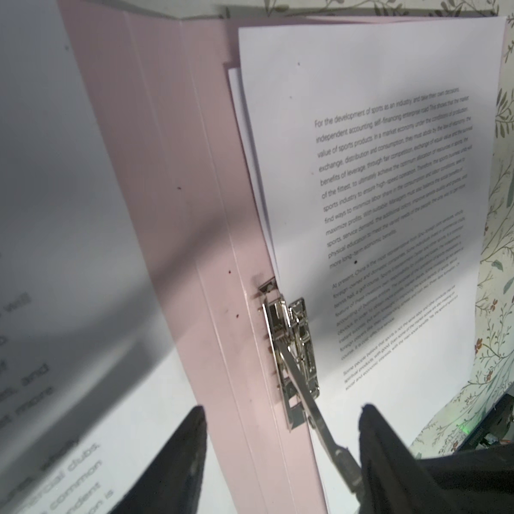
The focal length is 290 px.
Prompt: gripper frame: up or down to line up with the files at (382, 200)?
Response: up

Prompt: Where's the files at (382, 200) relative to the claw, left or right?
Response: right

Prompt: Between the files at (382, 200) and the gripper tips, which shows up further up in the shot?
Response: the files at (382, 200)

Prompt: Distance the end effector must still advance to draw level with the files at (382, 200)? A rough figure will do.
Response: 11 centimeters

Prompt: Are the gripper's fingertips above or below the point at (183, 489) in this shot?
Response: above

